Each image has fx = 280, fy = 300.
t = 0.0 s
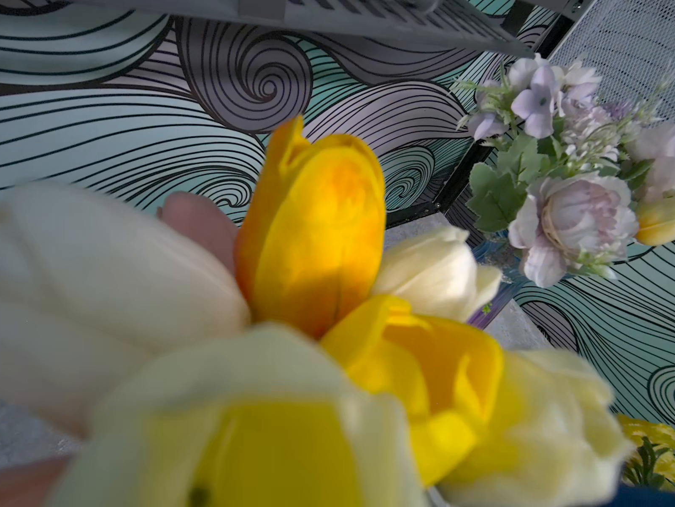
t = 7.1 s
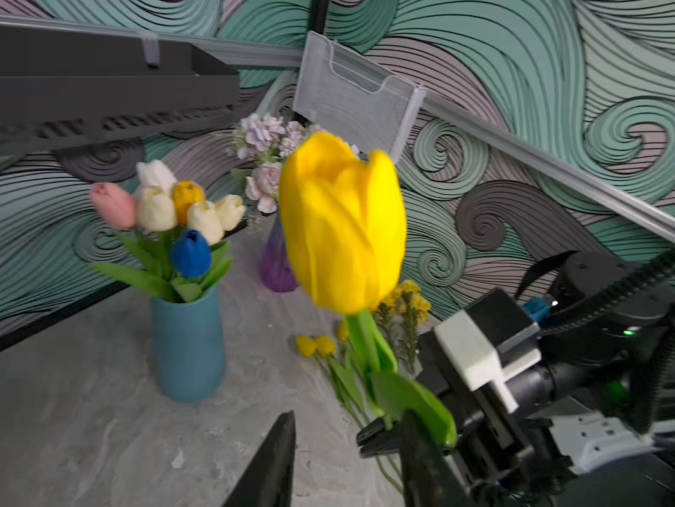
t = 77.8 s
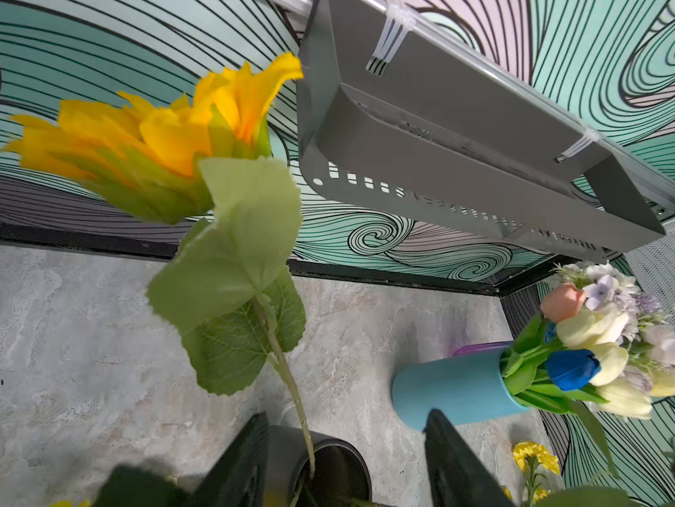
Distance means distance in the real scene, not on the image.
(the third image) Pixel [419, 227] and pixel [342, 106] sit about 42.8 cm from each other.
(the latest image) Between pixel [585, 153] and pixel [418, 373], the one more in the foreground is pixel [585, 153].
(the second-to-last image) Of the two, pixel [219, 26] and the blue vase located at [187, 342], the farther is pixel [219, 26].
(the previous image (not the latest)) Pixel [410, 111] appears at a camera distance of 55.9 cm.
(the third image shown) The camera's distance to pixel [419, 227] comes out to 54.1 cm.
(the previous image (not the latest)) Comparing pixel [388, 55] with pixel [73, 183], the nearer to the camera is pixel [73, 183].
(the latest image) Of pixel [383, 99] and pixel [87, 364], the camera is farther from pixel [87, 364].
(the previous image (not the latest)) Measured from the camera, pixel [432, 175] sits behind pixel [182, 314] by 33.7 cm.
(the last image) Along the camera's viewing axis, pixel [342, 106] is 14.3 cm out.
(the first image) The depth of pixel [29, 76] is 20.0 cm.
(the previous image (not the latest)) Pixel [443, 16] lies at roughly 53.6 cm from the camera.
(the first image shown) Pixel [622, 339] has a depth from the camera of 45.6 cm.
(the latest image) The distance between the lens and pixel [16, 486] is 29.3 cm.
